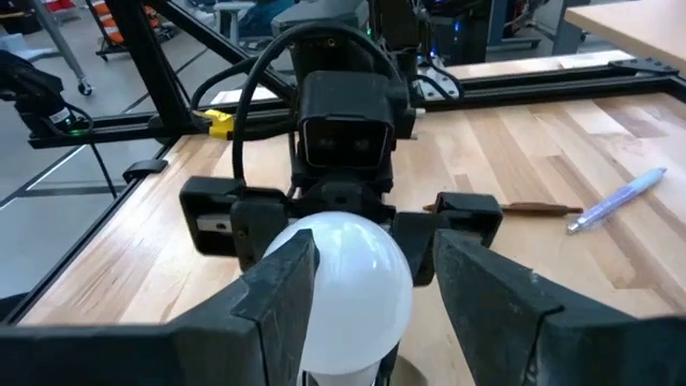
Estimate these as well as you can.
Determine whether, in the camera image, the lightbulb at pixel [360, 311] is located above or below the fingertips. below
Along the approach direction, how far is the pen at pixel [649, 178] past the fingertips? roughly 0.217m
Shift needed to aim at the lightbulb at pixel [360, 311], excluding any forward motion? 0.006m to the left; 0.020m down
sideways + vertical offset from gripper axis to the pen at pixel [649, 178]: 0.277m to the right; 0.047m down
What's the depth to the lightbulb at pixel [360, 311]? roughly 0.113m
